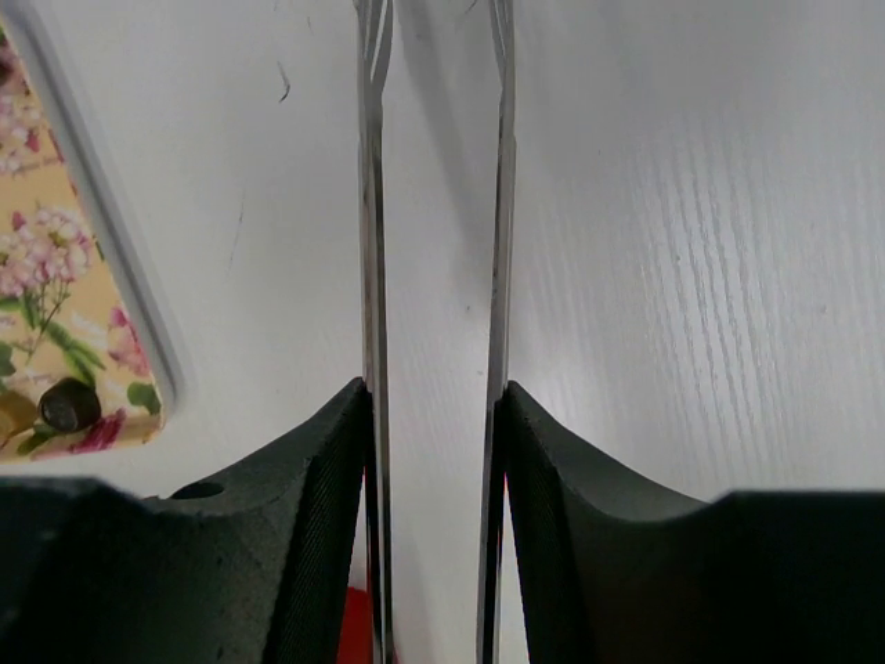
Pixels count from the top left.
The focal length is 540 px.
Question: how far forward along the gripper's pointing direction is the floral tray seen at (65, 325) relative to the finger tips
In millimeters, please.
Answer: 97 millimeters in the pointing direction.

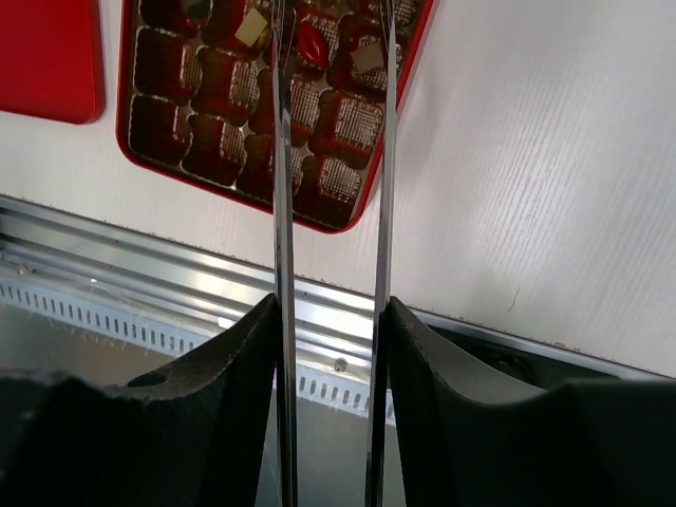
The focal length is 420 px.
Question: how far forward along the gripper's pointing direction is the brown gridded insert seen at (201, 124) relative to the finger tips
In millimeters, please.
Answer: 180 millimeters in the pointing direction.

